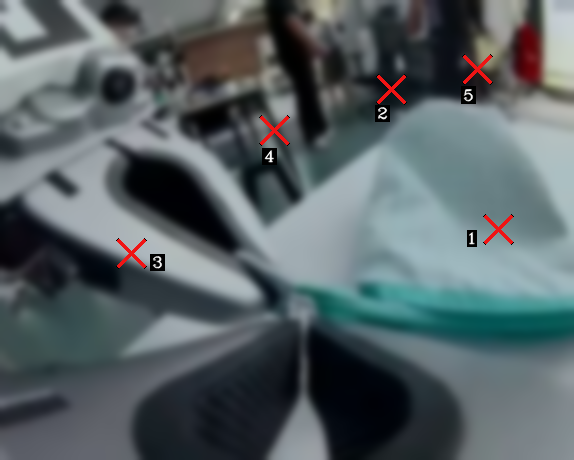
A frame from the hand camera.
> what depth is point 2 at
approximately 2.44 m
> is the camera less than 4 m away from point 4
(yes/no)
yes
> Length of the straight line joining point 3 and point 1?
approximately 0.20 m
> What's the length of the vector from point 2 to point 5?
approximately 0.98 m
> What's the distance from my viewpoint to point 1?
approximately 0.14 m
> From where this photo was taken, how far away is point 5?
approximately 2.06 m
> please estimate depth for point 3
approximately 0.09 m
